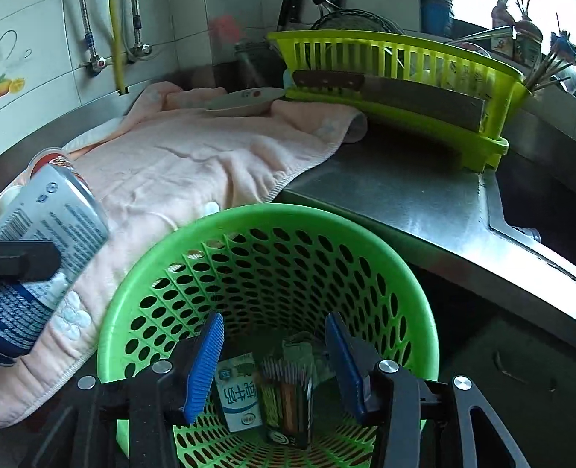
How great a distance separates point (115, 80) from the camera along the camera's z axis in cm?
50.3

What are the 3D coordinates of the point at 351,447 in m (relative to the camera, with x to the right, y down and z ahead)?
(0.058, 0.179, 0.164)

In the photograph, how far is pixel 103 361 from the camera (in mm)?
149

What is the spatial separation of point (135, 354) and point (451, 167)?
0.454 metres

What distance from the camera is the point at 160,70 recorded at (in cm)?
60.0

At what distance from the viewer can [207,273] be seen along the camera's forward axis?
0.901 feet

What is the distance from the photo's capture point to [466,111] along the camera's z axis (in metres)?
0.272

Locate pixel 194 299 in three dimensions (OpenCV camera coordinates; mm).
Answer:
(-106, 74, 277)

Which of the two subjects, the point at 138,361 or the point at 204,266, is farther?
the point at 204,266

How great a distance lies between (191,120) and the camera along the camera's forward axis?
18.99 inches

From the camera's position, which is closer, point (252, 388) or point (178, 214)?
point (178, 214)

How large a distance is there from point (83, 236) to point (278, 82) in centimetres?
66.1

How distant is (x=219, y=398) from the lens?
29.8 cm

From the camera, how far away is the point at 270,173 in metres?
0.287

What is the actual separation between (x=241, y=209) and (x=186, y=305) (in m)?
0.123

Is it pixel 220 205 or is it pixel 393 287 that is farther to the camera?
pixel 220 205

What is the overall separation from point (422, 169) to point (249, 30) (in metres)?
0.671
